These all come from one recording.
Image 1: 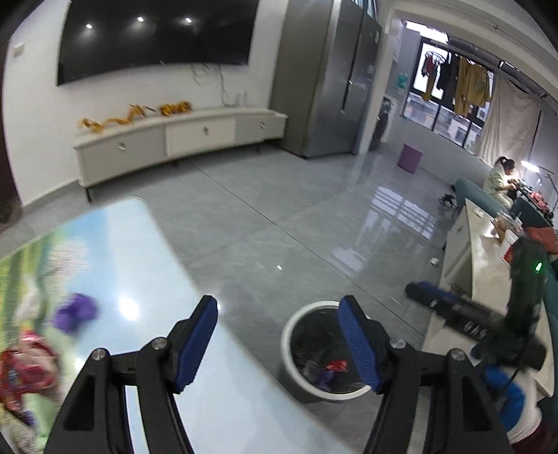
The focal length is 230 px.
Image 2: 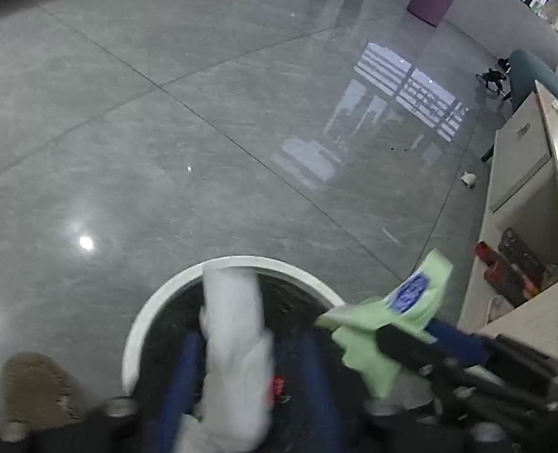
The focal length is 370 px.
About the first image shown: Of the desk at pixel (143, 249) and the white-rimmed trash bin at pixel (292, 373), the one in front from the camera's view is the desk.
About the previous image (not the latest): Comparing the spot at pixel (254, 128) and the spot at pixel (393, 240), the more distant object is the spot at pixel (254, 128).
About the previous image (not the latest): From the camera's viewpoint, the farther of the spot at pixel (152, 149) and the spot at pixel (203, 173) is the spot at pixel (203, 173).
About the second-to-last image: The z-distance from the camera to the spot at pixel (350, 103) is 2.08m.
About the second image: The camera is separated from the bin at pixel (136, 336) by 0.30m.
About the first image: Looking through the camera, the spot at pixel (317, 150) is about 2.17m away.
